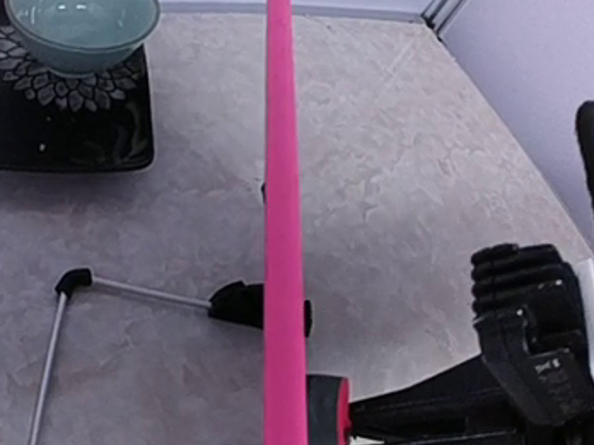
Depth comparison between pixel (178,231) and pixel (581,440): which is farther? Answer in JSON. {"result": "pixel (178,231)"}
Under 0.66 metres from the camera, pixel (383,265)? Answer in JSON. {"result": true}
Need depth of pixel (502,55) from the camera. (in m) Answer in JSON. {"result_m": 0.810}
